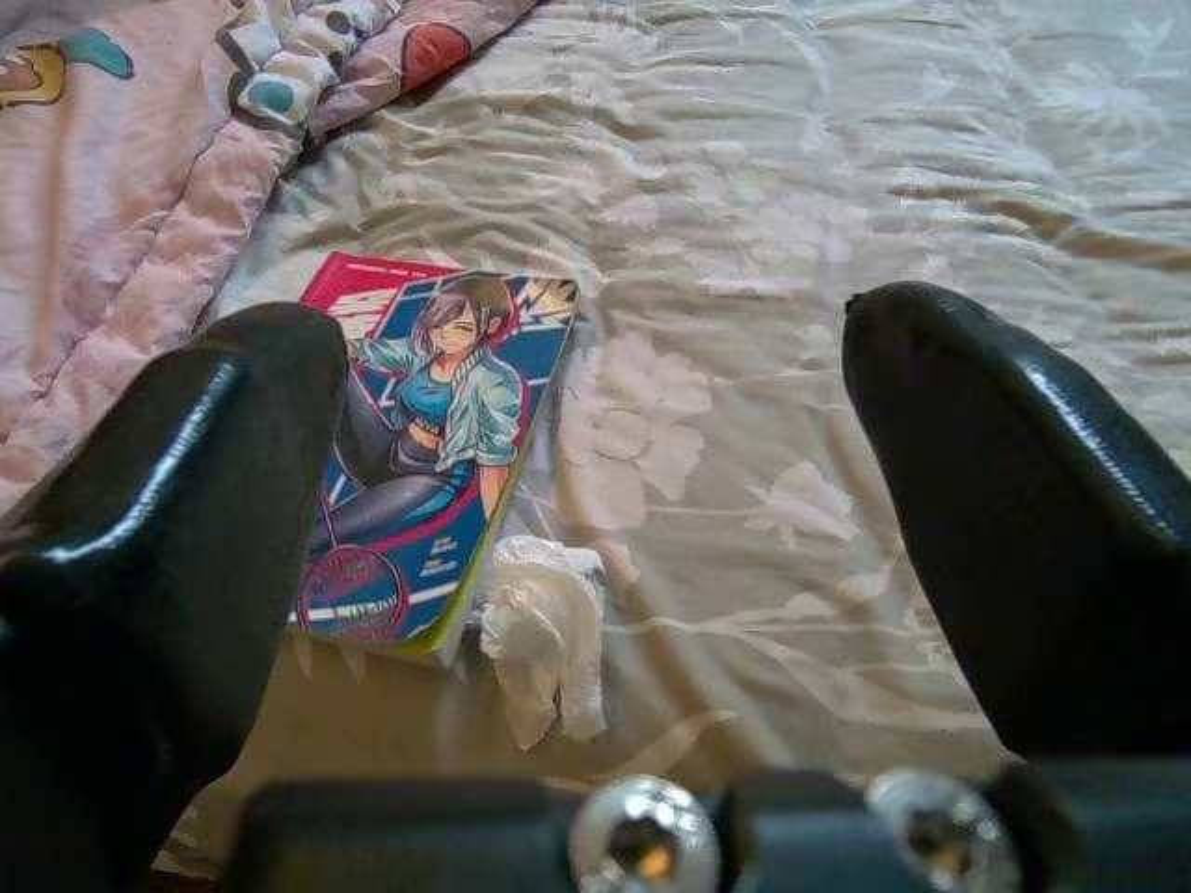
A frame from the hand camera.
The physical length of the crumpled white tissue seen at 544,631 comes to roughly 0.074 m.
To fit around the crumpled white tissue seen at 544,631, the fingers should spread 0.045 m.
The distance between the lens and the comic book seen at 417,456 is 0.323 m.
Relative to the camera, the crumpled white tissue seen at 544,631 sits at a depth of 0.280 m.
